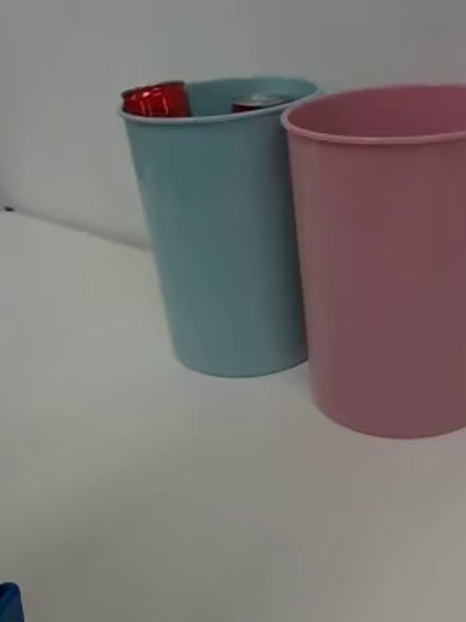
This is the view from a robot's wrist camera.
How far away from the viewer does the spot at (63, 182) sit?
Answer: 100.6 cm
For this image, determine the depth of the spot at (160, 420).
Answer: 56.2 cm
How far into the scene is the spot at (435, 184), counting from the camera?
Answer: 41.0 cm
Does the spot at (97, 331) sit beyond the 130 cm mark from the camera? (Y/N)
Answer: N
